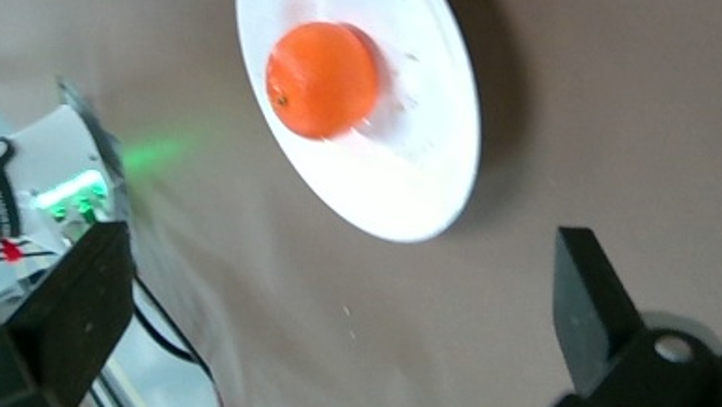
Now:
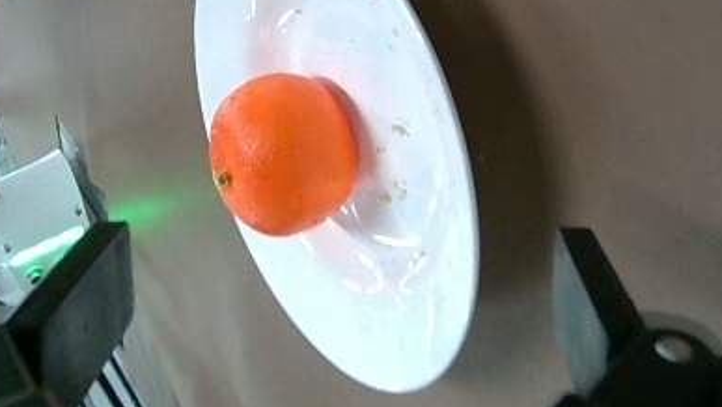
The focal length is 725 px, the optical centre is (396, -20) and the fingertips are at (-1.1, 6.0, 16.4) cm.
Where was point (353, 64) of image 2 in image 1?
[373, 12]
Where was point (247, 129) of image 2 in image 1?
[299, 63]
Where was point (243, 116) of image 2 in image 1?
[294, 54]
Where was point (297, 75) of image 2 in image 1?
[328, 22]
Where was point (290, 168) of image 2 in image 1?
[332, 90]
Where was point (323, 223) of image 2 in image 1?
[354, 128]
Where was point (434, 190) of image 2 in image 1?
[440, 98]
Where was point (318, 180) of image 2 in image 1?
[352, 97]
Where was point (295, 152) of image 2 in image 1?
[335, 78]
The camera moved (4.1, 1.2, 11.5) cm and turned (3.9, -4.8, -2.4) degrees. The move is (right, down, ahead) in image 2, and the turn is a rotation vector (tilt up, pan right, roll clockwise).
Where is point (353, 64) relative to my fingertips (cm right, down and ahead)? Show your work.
Match in image 1: (373, 12)
Lens distortion: small
Corrected for the turn = (373, 12) rotated by (-3.9, 4.8, 2.4) degrees = (431, 62)
Parallax in x = 431 - 353 = 78 px
Pixels from centre = 431 - 396 = 35 px
Depth = (focal length · move right - pixels from centre · move ahead) / parallax = (725 · 4.1 - 35 · 11.5) / 78 = (2972.5 - 402.5) / 78 = 2570 / 78 = 32.9 cm
Right of the camera = (x - centre x) · depth / focal length = (353 - 396) · 32.9 / 725 = -2.0 cm
Down from the camera = (y - centre y) · depth / focal length = (64 - (-20)) · 32.9 / 725 = 3.8 cm
From the fingertips = (right, down, depth) - fingertips = (-2.0, 3.8, 32.9) - (-1.1, 6.0, 16.4) = (-0.9, -2.2, 16.5) cm
Would closing now pinch that exact spot? no
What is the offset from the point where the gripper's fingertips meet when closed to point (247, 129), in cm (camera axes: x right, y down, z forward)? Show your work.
Match in image 1: (299, 63)
Lens distortion: small
Corrected for the turn = (299, 63) rotated by (-3.9, 4.8, 2.4) degrees = (355, 110)
Parallax in x = 355 - 247 = 108 px
Pixels from centre = 355 - 396 = -41 px
Depth = (focal length · move right - pixels from centre · move ahead) / parallax = (725 · 4.1 - (-41) · 11.5) / 108 = (2972.5 - (-471.5)) / 108 = 3444 / 108 = 31.9 cm
Right of the camera = (x - centre x) · depth / focal length = (247 - 396) · 31.9 / 725 = -6.6 cm
Down from the camera = (y - centre y) · depth / focal length = (129 - (-20)) · 31.9 / 725 = 6.6 cm
From the fingertips = (right, down, depth) - fingertips = (-6.6, 6.6, 31.9) - (-1.1, 6.0, 16.4) = (-5.5, 0.6, 15.5) cm
Would closing now pinch that exact spot? no
